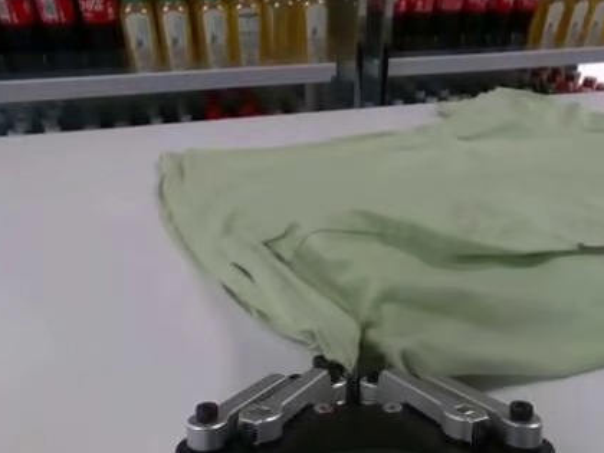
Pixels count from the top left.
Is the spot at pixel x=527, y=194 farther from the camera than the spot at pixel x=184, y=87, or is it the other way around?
The spot at pixel x=184, y=87, I'd say.

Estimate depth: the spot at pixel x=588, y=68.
About 1.787 metres from the camera.

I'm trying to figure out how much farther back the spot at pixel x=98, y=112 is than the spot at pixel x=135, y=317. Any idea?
About 0.904 metres further away.

